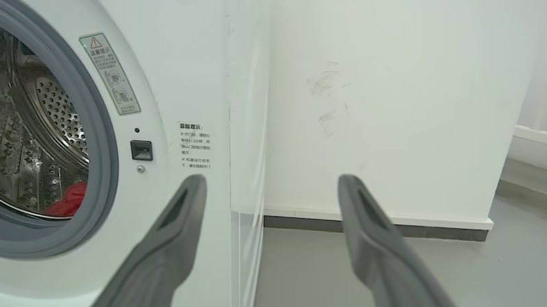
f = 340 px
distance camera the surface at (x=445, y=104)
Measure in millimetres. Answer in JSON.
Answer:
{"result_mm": 903}
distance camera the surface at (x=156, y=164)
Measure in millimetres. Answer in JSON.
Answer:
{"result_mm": 369}
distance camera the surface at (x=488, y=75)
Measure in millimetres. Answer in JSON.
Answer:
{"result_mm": 872}
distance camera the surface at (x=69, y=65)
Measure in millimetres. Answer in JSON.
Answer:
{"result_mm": 336}
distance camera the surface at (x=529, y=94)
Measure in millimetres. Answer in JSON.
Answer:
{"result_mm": 1359}
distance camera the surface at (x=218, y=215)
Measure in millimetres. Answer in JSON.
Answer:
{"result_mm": 367}
